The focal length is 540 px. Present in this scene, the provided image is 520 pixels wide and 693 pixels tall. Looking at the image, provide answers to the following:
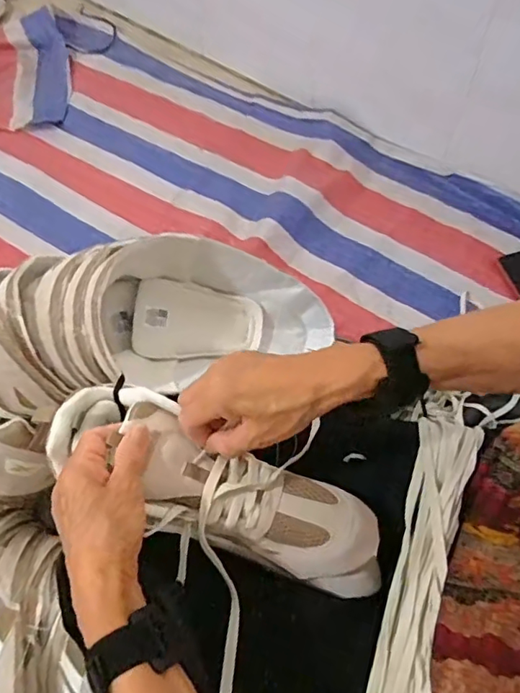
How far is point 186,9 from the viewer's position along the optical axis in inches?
45.60

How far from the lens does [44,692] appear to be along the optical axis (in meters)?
0.498

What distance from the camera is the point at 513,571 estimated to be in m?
0.347

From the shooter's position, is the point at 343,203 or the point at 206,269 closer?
the point at 206,269

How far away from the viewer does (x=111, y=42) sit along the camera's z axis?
1.185 meters

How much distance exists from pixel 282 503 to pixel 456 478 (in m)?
0.139

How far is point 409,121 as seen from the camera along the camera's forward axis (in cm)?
104.4

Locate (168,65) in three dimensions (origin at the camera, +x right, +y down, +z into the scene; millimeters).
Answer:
(-193, -595, 1144)

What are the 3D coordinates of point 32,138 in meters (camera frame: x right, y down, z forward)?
(-0.453, -0.413, 1.075)

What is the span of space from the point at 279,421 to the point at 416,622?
6.98 inches

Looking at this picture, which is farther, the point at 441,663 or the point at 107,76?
the point at 107,76

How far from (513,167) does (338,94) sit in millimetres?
372

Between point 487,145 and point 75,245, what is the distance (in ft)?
2.610

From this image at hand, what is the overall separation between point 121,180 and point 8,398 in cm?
65.0

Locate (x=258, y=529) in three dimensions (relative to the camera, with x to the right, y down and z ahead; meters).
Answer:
(-0.001, 0.138, 0.407)

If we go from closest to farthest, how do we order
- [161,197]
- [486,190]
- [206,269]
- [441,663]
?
[441,663] → [206,269] → [486,190] → [161,197]

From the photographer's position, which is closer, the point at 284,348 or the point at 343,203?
the point at 284,348

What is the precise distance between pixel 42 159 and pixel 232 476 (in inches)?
35.01

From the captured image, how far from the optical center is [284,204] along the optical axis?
36.99 inches

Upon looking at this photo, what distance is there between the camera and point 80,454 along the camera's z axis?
369mm

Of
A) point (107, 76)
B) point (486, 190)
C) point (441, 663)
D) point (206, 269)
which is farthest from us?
point (107, 76)

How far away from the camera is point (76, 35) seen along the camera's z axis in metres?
1.215

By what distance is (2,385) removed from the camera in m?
0.487
